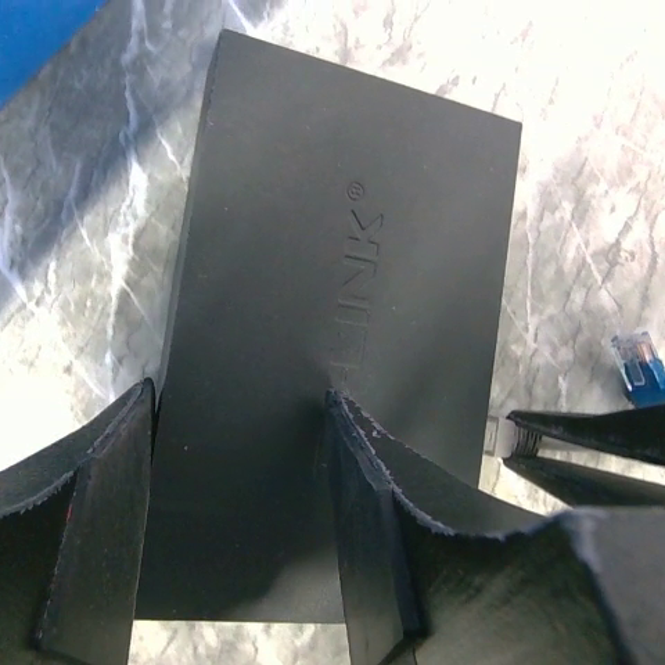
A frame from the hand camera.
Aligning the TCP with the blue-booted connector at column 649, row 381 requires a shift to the right.
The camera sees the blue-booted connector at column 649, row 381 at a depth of 0.203 metres.
